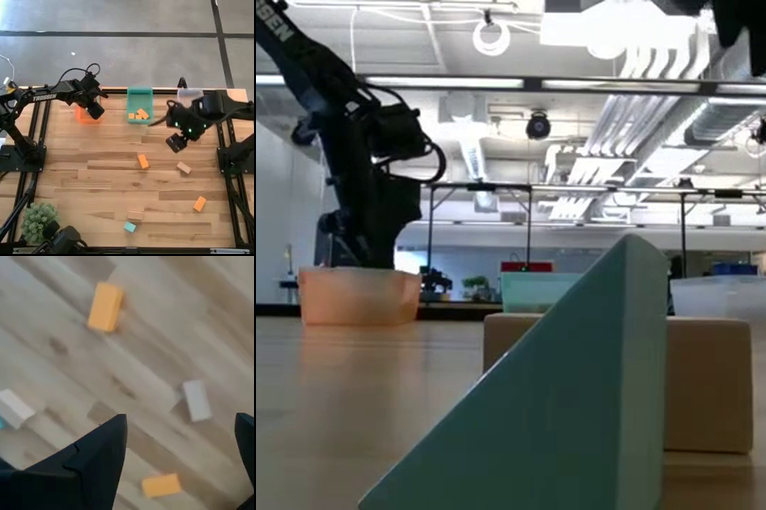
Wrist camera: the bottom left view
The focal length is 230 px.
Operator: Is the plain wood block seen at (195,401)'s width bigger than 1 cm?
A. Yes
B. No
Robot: A.
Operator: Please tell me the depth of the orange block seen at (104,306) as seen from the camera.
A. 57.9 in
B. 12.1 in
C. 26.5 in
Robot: B.
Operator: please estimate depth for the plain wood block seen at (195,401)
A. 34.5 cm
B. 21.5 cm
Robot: A.
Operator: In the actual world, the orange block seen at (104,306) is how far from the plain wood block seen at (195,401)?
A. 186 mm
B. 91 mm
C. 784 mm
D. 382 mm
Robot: A.
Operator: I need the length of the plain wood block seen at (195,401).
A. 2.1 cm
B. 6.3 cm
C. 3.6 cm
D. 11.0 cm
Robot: B.
